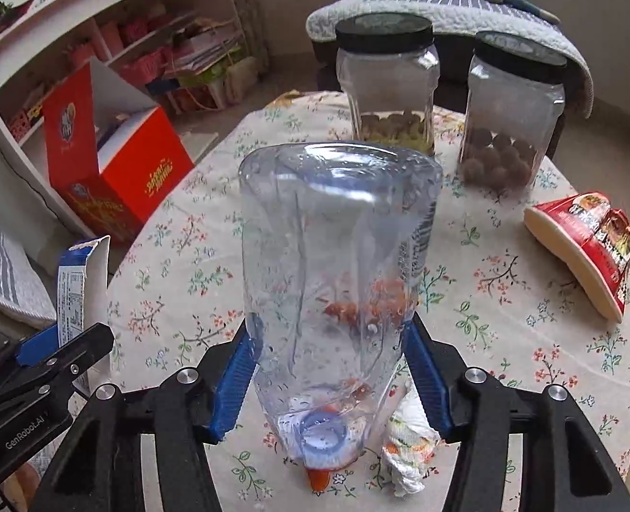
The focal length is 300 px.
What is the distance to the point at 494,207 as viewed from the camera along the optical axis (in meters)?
0.260

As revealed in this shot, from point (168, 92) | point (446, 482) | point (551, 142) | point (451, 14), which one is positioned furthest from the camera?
point (168, 92)

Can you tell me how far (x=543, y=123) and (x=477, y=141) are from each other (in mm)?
73

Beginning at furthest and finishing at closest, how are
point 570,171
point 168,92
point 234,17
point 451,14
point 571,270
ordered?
point 168,92 → point 234,17 → point 570,171 → point 451,14 → point 571,270

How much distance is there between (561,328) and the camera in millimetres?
183

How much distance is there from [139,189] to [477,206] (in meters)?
0.673

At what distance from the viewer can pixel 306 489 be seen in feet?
0.556

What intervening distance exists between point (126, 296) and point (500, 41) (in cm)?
47.6

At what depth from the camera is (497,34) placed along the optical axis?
0.182m

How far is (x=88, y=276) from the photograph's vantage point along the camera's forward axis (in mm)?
134

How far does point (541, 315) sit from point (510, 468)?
0.132m

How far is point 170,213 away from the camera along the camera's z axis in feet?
1.197

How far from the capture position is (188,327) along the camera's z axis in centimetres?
26.6

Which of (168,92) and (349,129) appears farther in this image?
(168,92)

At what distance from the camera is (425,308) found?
228 millimetres

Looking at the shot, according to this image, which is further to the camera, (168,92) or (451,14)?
(168,92)

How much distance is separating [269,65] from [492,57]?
125.0cm

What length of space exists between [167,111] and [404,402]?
148.3cm

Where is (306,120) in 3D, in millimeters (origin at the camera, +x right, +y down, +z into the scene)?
(-14, -193, 393)

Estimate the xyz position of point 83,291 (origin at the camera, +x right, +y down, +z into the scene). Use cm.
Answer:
(-13.2, 2.1, 12.9)

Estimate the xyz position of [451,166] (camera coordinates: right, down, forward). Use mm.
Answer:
(156, -103, 303)

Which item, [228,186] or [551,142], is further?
[551,142]

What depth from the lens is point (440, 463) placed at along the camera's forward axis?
160mm
